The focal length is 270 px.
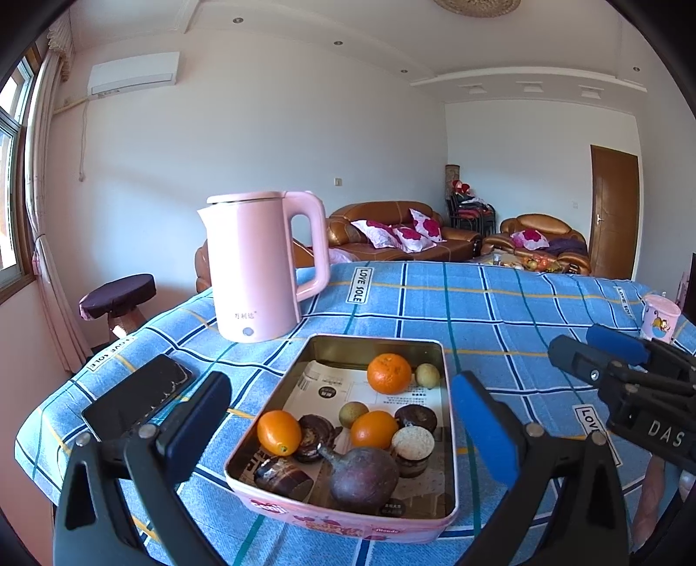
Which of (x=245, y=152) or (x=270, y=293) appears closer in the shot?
(x=270, y=293)

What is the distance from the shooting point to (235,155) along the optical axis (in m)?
1.97

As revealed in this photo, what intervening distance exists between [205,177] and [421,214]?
98.27 inches

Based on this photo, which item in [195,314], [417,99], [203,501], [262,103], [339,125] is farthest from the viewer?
[417,99]

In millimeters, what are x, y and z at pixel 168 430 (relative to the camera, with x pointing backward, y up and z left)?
(-61, -40, 52)

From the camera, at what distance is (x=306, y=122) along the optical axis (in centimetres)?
229.0

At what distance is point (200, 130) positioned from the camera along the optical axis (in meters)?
1.69

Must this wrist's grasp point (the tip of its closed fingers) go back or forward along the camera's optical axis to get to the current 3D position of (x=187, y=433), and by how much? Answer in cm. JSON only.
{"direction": "back", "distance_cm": 6.5}

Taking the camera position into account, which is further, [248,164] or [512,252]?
[512,252]

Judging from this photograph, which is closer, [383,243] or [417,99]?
[383,243]

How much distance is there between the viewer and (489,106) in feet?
10.07

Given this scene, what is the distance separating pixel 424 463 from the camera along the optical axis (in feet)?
0.53

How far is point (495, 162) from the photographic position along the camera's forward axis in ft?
11.12

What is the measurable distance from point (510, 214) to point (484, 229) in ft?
2.06

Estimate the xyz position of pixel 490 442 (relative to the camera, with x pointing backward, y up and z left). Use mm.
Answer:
(-69, -48, -50)

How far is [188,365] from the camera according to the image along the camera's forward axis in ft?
1.03

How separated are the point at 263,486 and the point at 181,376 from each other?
206 mm

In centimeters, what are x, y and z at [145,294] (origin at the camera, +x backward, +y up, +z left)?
(-136.6, 2.1, 123.8)

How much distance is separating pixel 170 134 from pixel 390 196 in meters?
2.70

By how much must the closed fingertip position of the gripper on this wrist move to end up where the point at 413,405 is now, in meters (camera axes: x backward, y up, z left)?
(-0.088, -0.062, -0.065)

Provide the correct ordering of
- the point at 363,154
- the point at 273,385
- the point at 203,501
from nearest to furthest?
the point at 203,501 → the point at 273,385 → the point at 363,154

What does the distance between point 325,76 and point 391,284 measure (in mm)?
3024

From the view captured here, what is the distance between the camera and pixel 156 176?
1.59 meters

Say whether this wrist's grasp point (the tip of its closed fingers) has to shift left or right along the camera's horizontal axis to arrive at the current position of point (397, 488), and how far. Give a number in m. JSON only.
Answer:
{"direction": "right", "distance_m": 0.044}

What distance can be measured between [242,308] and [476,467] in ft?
1.13

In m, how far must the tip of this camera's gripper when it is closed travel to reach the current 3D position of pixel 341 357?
0.19

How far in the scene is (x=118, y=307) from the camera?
121.2 centimetres
